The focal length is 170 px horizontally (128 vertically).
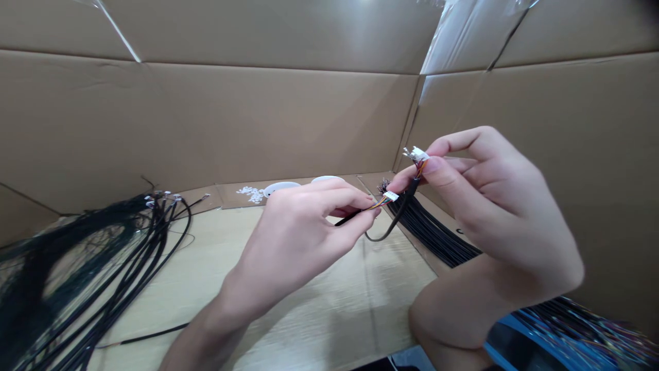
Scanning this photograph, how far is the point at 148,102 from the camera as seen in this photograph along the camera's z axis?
1.348 ft

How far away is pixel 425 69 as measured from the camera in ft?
1.61

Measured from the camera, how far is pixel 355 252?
38.1 cm

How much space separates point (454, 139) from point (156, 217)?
678 millimetres

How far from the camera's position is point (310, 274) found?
0.339 ft

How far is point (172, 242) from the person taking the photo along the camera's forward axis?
15.33 inches

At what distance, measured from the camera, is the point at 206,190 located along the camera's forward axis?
586 millimetres

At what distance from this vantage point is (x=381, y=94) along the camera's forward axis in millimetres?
542

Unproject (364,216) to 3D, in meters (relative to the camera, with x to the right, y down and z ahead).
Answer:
(0.025, 0.038, 0.142)

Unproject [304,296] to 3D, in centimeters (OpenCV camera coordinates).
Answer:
(-5.5, 26.5, 29.4)

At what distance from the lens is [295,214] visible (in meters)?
0.10

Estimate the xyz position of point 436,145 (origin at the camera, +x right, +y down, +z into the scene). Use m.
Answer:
(0.072, -0.036, 0.118)

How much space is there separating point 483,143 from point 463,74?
0.48 m

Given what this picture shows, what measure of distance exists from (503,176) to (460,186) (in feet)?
0.07

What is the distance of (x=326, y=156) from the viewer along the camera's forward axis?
0.63 m
